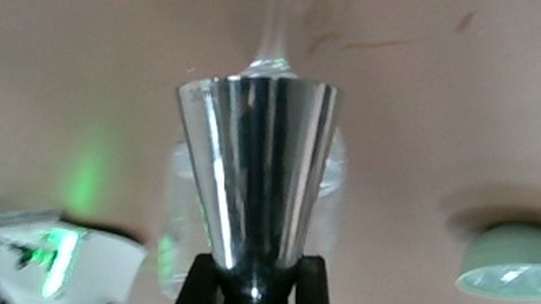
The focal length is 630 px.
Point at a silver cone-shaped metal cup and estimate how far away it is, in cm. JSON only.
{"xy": [257, 132], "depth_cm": 14.0}
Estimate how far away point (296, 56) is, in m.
0.45
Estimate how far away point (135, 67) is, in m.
0.48
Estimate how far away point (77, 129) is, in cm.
58.4
